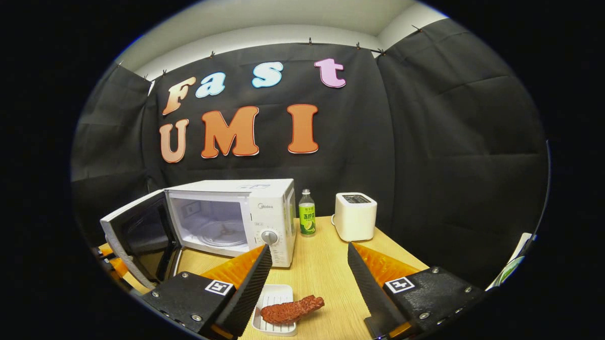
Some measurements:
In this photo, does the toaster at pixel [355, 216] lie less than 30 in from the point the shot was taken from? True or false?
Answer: True.
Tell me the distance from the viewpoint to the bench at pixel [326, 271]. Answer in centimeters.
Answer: 34.7 cm.
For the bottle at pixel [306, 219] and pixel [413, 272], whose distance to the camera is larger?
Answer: The bottle at pixel [306, 219].
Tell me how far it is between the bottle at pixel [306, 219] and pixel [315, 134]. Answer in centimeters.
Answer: 49.5 cm.
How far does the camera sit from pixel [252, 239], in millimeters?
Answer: 382 mm.
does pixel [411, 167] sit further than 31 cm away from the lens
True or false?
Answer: True.
